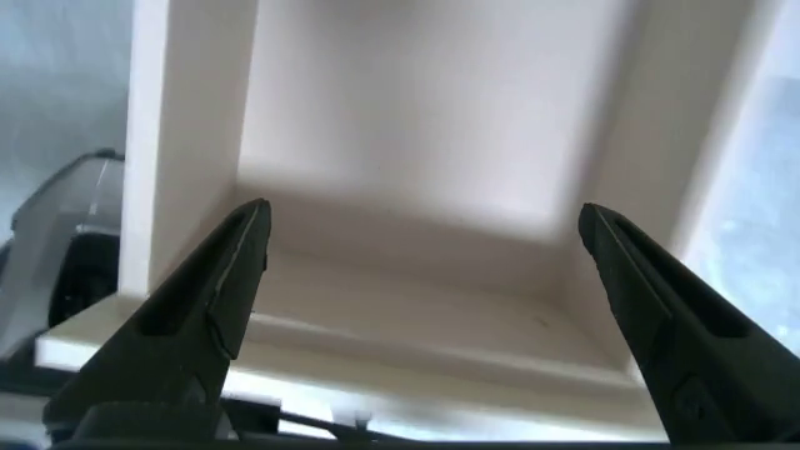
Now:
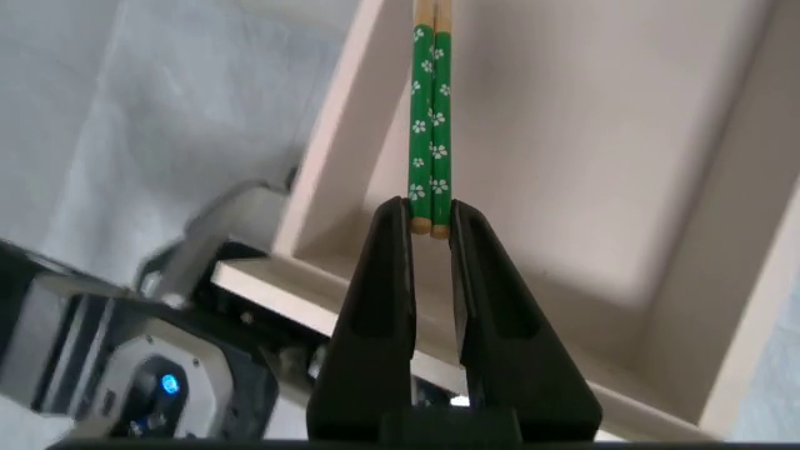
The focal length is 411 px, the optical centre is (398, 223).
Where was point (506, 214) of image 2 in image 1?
[412, 163]
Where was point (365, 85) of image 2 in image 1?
[194, 30]
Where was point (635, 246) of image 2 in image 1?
[550, 179]
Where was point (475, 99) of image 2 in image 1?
[354, 24]
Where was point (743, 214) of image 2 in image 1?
[663, 145]
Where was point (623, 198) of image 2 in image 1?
[534, 127]
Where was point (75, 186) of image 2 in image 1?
out of view
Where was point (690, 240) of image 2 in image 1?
[605, 169]
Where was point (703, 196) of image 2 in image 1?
[615, 119]
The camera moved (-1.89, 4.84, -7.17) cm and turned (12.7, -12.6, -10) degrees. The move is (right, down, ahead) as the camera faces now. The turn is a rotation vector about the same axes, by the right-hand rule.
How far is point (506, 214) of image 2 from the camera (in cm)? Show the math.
Same point in image 1: (412, 163)
Lens distortion: small
With the camera's turn undone = (412, 163) rotated by (-12.7, 12.6, 10) degrees = (507, 266)
Shift in y = 266 − 214 = 52 px
Pixels from centre = 266 − 223 = 43 px
Depth = (focal length × move down − pixels from centre × move ahead) / shift = (411 × 4.84 − 43 × (-7.17)) / 52 = (1989.24 − (-308.31)) / 52 = 2297.55 / 52 = 44.2 cm
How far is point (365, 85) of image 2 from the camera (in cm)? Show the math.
Same point in image 1: (194, 30)
Lens distortion: small
With the camera's turn undone = (194, 30) rotated by (-12.7, 12.6, 10) degrees = (331, 121)
Shift in y = 121 − 85 = 36 px
Pixels from centre = 121 − 223 = -102 px
Depth = (focal length × move down − pixels from centre × move ahead) / shift = (411 × 4.84 − (-102) × (-7.17)) / 36 = (1989.24 − 731.34) / 36 = 1257.9 / 36 = 34.9 cm
